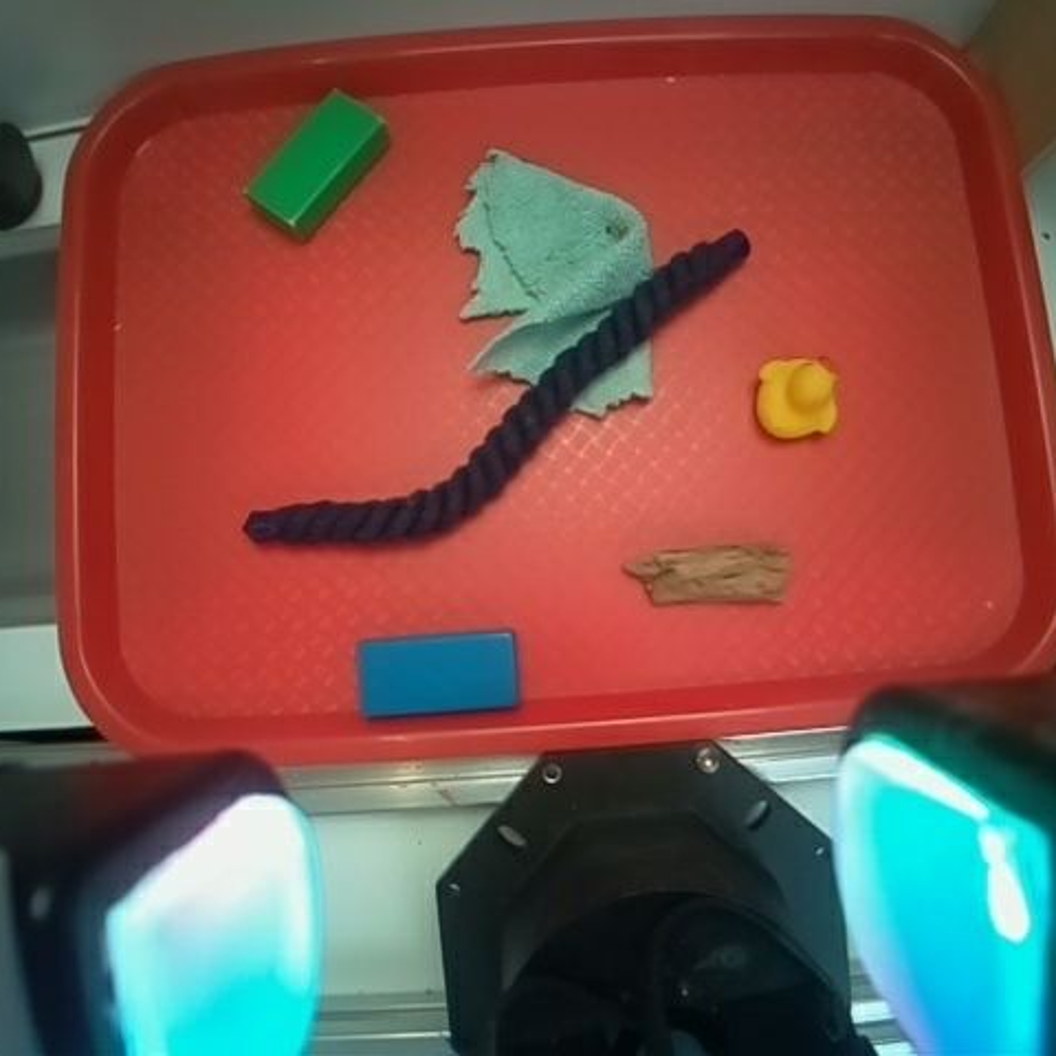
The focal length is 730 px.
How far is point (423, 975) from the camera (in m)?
0.268
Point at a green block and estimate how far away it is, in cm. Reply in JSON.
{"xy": [342, 137], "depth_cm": 28.4}
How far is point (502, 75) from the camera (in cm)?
29.6
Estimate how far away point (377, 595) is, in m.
0.279
